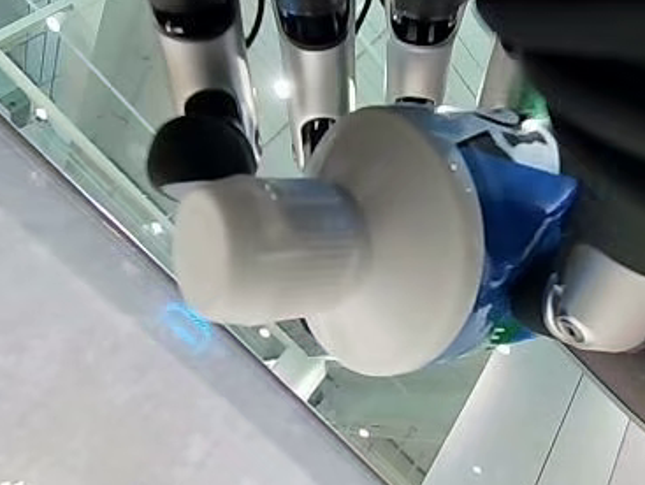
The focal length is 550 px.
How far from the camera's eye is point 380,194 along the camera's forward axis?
0.103 m

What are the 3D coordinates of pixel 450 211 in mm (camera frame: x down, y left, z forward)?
(-5, -23, 95)

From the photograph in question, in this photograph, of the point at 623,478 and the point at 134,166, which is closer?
the point at 134,166

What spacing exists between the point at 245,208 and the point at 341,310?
0.030m

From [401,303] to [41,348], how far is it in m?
0.376

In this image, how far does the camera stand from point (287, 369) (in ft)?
1.597

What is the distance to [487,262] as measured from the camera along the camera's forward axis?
10.1 cm

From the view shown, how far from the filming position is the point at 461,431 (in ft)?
1.802

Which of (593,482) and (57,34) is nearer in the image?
(57,34)

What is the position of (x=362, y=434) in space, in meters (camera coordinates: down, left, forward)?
(0.179, -0.038, 0.502)

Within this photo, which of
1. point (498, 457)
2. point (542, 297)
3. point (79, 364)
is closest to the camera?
point (542, 297)

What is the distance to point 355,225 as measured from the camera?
0.102m

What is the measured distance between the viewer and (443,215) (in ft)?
0.312

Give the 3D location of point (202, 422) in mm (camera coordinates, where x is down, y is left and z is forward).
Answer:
(142, 92, 445)

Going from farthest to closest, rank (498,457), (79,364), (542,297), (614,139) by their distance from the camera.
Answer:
1. (498,457)
2. (79,364)
3. (542,297)
4. (614,139)

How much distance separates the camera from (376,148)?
10.4 centimetres

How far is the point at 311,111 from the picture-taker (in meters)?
0.155

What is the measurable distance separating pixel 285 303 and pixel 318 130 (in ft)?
0.255

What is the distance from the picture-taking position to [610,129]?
6.2 centimetres

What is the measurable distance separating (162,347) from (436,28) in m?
0.373

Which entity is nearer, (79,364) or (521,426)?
(79,364)

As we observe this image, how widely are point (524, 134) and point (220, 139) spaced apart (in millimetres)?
63
